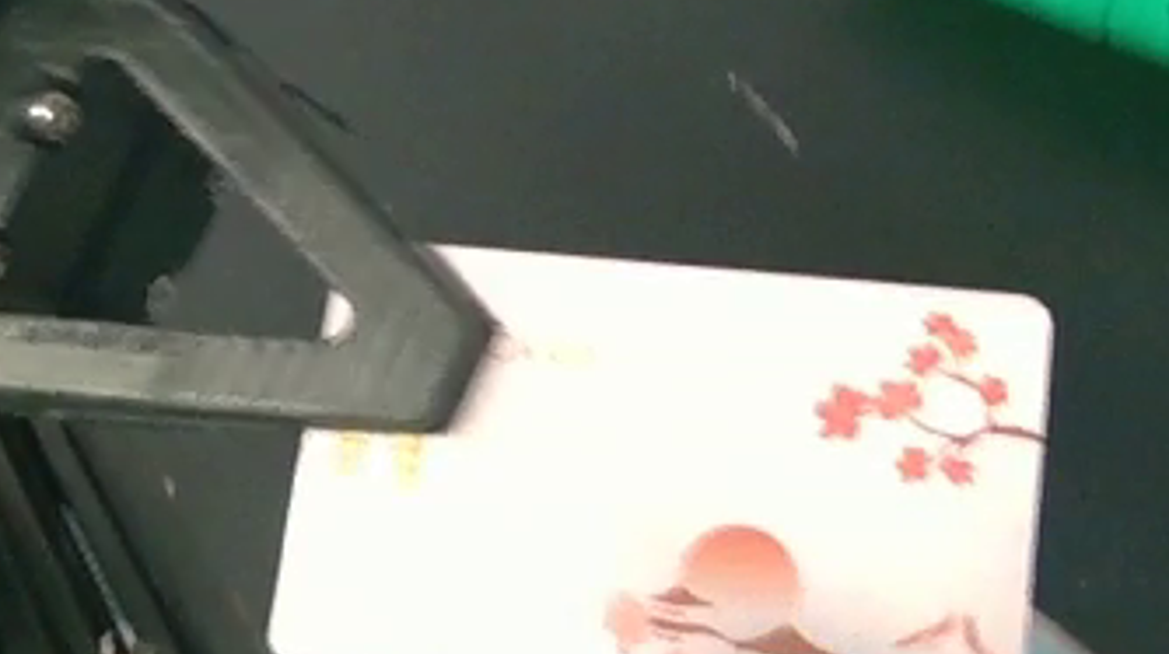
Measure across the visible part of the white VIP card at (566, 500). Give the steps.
True size ≈ 8.5 cm
Opposite edges: (297, 477), (1033, 541)
Apparent size = sqrt((1033 - 297)^2 + (541 - 477)^2) = 739 px
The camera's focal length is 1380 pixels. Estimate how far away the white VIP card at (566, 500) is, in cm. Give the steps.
Distance = focal length * true size / apparent size = 1380 * 8.5 / 739 = 15.9 cm
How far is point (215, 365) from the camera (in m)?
0.169
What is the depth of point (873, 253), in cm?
38.0
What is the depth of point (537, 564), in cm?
15.9
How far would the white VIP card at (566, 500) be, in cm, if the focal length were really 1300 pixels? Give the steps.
Distance = focal length * true size / apparent size = 1300 * 8.5 / 739 = 15.0 cm
